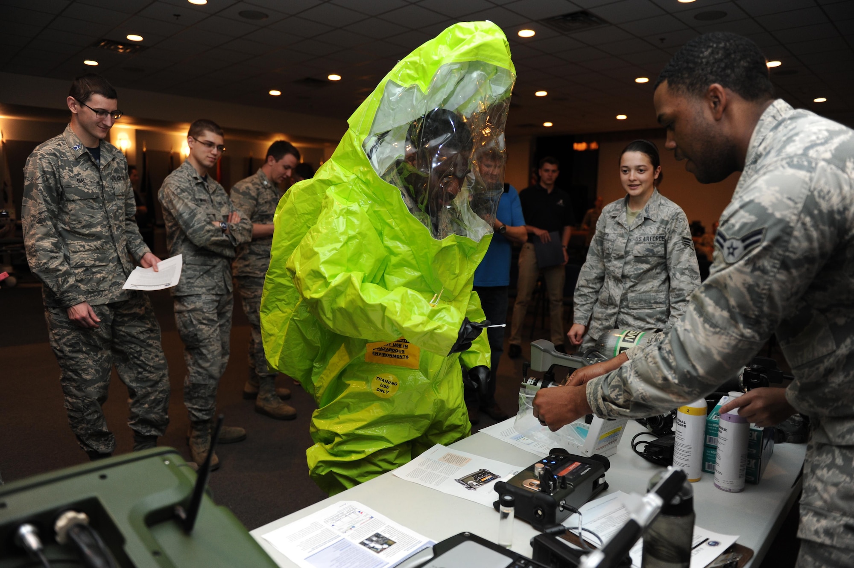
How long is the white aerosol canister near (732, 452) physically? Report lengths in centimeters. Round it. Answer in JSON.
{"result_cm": 19}

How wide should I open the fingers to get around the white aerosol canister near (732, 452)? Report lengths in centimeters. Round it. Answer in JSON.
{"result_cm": 7}

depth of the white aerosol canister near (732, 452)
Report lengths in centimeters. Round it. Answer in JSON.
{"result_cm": 167}

